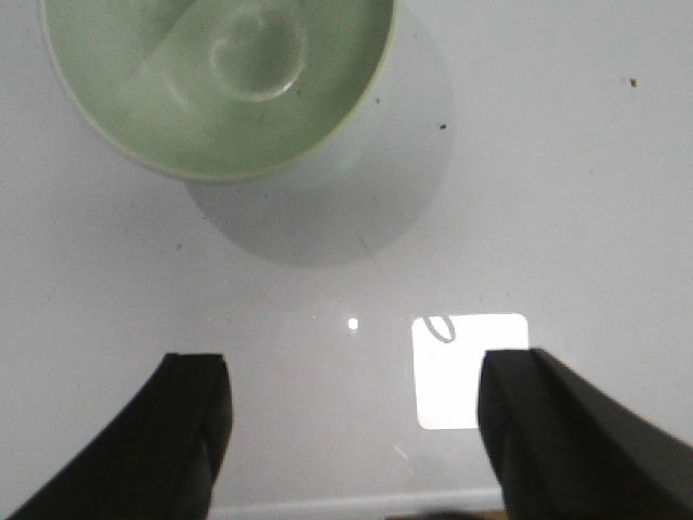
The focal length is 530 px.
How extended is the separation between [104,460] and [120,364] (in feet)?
0.684

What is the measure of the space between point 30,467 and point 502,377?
275 millimetres

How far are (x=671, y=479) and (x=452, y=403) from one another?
0.651 ft

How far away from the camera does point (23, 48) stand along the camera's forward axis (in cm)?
26.5

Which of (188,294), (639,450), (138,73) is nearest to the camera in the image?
(639,450)

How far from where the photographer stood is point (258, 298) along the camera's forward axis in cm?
26.5

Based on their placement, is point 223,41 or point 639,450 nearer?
point 639,450

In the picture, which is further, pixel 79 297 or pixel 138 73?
pixel 79 297

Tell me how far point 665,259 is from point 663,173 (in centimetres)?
4.0

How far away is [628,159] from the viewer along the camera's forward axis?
0.252 meters

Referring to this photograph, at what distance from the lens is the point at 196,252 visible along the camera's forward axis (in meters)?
0.266

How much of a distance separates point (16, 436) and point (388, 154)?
0.237m

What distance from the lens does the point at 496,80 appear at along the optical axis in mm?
254

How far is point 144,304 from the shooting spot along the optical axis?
0.268 metres

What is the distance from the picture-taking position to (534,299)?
0.843 ft

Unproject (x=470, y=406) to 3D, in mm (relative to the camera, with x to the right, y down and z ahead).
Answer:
(62, 77, 260)

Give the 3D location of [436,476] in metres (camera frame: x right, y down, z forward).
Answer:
(0.046, 0.112, 0.263)

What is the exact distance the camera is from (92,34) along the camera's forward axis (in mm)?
226

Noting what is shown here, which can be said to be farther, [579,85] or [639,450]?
[579,85]

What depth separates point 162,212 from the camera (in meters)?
0.266

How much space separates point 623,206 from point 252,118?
18.1cm

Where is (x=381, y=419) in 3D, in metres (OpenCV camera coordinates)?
(0.019, 0.085, 0.264)

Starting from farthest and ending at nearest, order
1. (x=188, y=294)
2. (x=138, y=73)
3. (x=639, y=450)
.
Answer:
(x=188, y=294) → (x=138, y=73) → (x=639, y=450)
